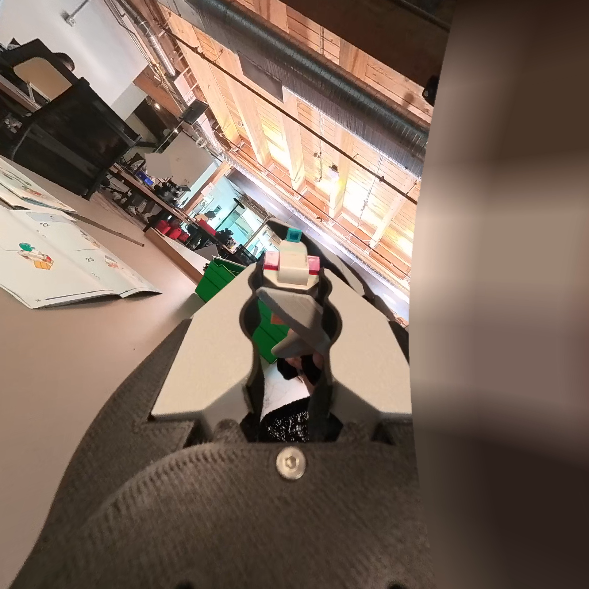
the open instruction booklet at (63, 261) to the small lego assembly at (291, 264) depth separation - 15 cm
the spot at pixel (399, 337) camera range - 9 cm
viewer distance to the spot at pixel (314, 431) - 12 cm
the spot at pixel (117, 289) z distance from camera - 33 cm
